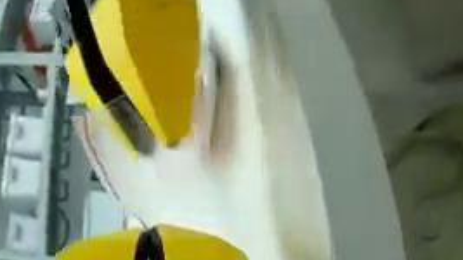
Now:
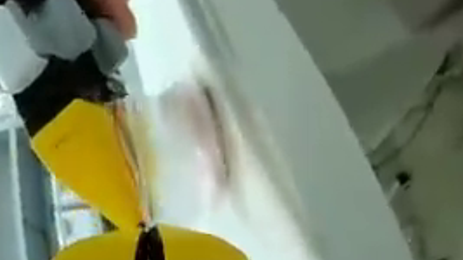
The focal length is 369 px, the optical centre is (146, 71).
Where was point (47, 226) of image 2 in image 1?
out of view
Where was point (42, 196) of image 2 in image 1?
out of view
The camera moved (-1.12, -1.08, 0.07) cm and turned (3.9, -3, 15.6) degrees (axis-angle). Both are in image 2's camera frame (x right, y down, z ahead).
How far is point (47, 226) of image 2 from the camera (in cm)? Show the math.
In image 1: out of view, so can't triangulate
Depth ~ 261.1 cm
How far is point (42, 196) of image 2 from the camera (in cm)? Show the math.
In image 1: out of view, so can't triangulate
Depth ~ 273.9 cm
